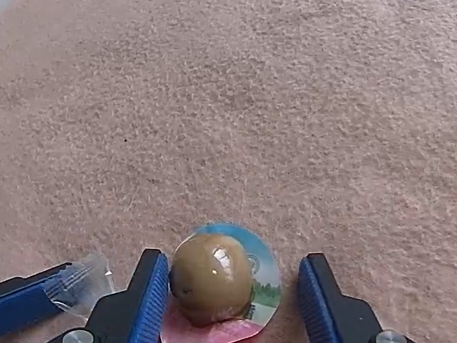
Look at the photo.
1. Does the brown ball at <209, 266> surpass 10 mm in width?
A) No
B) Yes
B)
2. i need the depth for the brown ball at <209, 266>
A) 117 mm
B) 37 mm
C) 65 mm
A)
